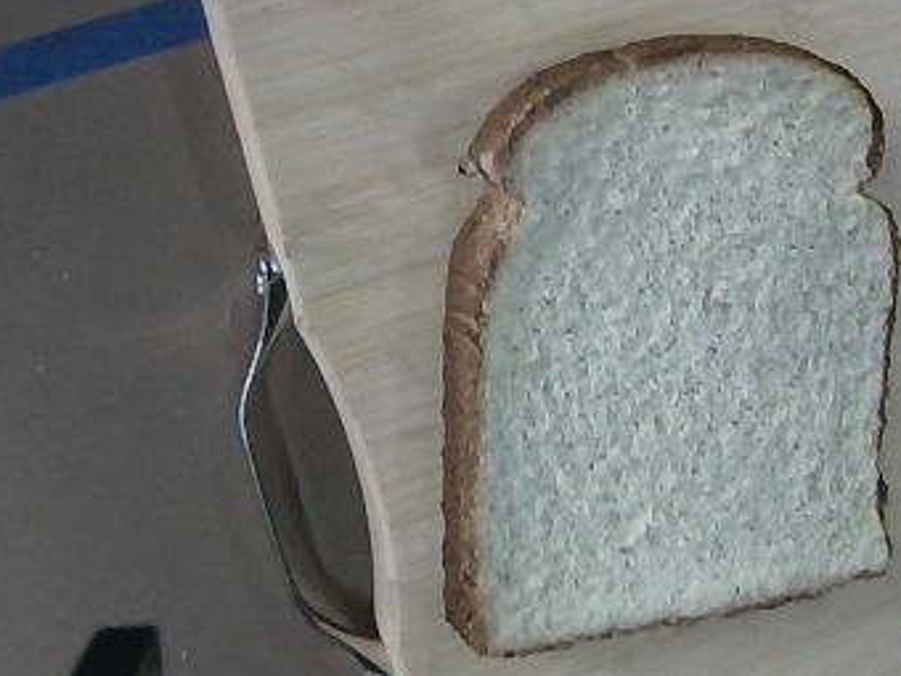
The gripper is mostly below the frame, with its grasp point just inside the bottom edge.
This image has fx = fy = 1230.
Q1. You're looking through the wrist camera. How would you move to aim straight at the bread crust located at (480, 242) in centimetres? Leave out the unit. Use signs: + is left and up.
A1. 0.3, 4.1

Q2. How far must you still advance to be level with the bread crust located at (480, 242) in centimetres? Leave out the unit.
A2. 10.1

